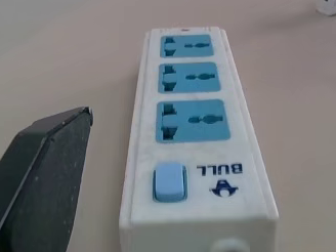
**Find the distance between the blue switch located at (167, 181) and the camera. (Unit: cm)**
approximately 15.0 centimeters

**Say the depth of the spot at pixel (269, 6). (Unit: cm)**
approximately 39.4 centimeters

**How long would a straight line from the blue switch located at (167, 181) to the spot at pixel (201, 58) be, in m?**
approximately 0.104 meters

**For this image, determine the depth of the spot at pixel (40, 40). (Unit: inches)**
approximately 13.9 inches

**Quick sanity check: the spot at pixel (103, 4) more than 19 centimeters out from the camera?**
yes

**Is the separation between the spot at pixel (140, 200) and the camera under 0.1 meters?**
no

